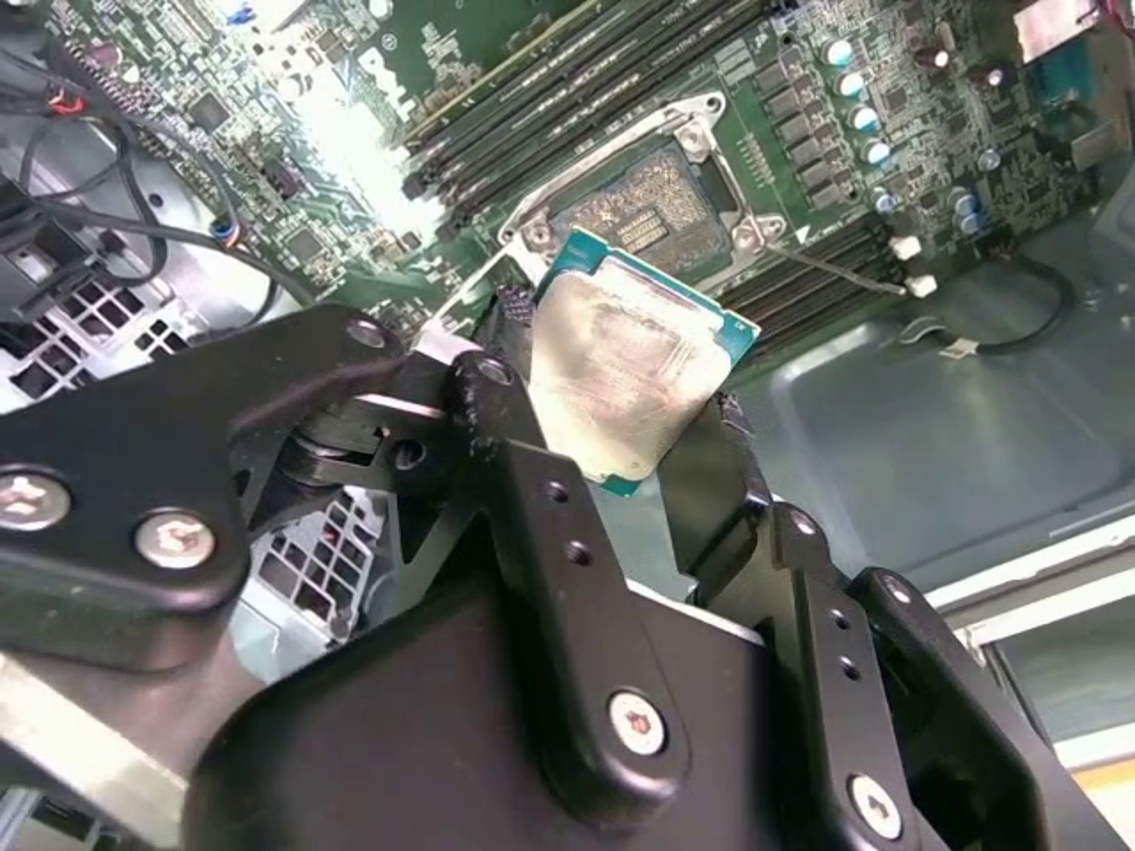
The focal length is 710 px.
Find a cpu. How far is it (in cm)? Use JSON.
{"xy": [632, 362], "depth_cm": 14.5}
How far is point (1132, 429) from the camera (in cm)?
20.7
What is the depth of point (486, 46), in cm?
25.2
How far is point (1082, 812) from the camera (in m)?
0.082
